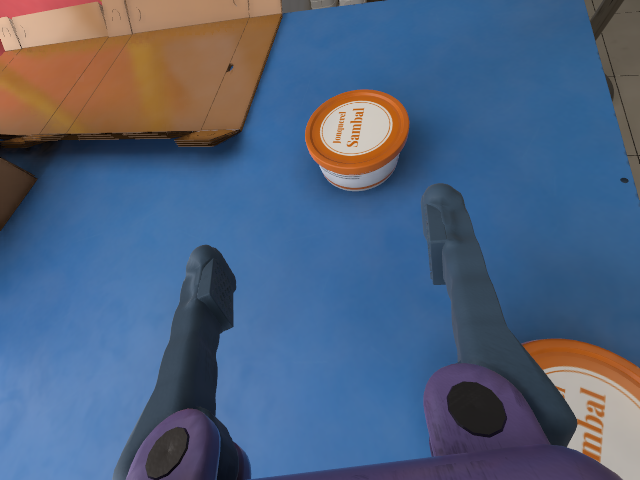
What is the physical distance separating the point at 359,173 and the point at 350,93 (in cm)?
9.4

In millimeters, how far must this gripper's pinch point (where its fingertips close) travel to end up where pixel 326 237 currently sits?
127

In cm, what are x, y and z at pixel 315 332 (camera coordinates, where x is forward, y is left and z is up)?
(22.9, 0.4, -8.0)

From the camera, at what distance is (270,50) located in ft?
1.326

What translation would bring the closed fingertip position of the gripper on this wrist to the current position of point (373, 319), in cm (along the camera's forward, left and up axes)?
(8.8, -4.6, -6.8)

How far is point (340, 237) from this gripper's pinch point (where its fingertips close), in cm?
12.5

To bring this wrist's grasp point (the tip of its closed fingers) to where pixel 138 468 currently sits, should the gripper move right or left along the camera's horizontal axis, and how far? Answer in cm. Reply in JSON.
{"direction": "left", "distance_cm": 3.9}

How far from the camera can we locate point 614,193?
0.225 metres

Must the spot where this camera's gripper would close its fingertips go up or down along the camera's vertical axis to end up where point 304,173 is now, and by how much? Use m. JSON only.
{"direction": "up", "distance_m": 0.075}

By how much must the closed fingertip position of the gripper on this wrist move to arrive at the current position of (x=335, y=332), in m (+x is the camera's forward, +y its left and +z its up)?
(0.090, -0.013, -0.080)

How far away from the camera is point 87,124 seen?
41.6cm

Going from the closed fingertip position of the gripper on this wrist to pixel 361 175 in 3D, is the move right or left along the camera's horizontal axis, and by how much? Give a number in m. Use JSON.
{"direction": "right", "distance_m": 0.039}

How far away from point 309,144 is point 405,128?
0.289ft

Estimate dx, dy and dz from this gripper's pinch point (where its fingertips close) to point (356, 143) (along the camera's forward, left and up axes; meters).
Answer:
(0.105, -0.033, 0.088)

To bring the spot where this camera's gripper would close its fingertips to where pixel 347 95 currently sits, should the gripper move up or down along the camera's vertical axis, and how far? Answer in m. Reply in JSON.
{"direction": "up", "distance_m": 0.146}

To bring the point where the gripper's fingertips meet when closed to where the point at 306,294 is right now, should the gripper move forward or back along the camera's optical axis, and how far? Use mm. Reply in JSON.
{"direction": "forward", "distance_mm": 108}

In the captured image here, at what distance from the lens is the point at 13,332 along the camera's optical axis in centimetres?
29.2

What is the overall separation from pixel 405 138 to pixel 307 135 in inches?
3.60

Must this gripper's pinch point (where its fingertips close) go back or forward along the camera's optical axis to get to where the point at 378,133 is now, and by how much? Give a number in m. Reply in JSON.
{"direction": "forward", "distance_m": 0.105}

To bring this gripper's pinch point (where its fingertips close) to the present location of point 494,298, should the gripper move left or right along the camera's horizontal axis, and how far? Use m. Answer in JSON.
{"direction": "right", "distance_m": 0.045}
